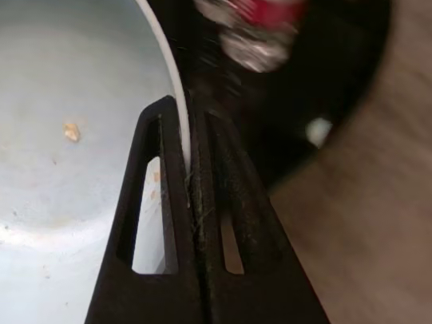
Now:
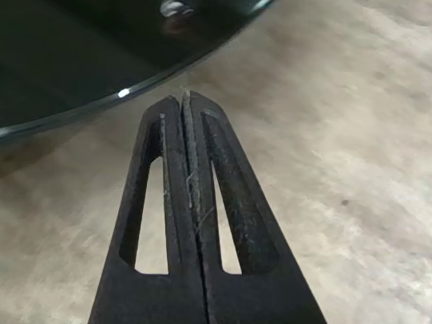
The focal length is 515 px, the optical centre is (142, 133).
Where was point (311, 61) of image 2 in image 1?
[361, 196]
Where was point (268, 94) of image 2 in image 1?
[318, 226]
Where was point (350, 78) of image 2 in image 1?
[402, 215]
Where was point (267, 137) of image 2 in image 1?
[316, 270]
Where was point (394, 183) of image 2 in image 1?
out of view
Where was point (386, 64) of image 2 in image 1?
out of view
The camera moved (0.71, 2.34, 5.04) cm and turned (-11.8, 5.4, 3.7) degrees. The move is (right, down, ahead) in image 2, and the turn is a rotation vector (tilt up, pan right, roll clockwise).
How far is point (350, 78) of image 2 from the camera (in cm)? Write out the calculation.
Match in image 1: (402, 215)
Lens distortion: small
Corrected for the turn = (402, 215) rotated by (11.8, -5.4, -3.7) degrees = (343, 93)
Disparity in y = 93 - 78 = 15 px
Pixels from centre = 93 - 133 = -40 px
Depth = (focal length * move down - pixels from centre * move ahead) / disparity = (515 * 2.34 - (-40) * 5.04) / 15 = (1205.1 - (-201.6)) / 15 = 1406.7 / 15 = 93.8 cm
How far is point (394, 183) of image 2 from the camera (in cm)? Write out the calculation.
Match in image 1: out of view, so can't triangulate
Estimated depth ~ 87.2 cm
